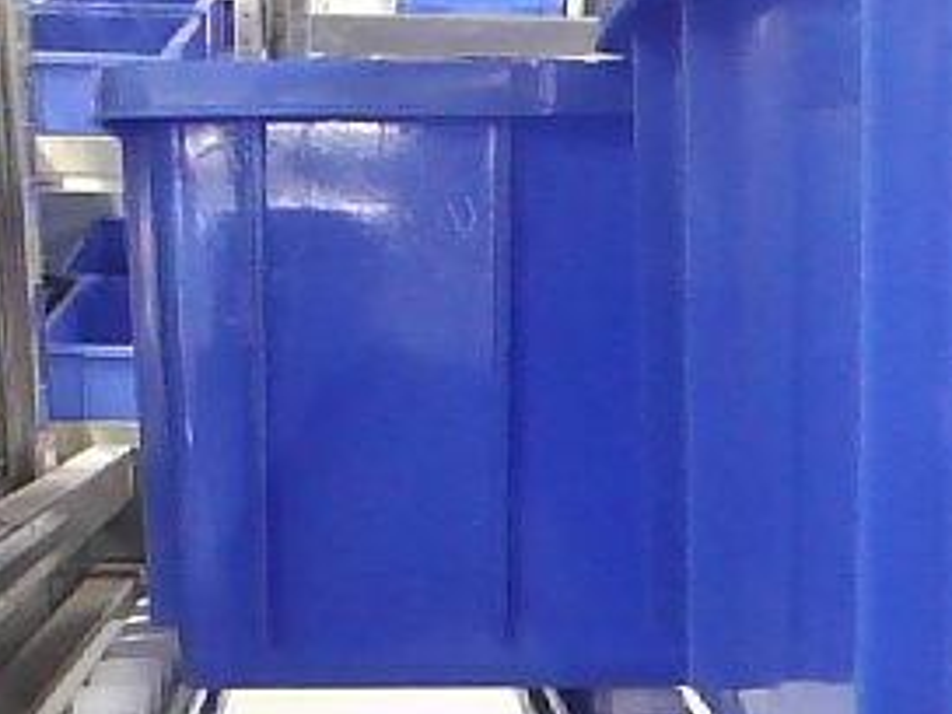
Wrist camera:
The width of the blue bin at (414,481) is 15.0cm.
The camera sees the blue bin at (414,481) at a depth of 51.7cm.
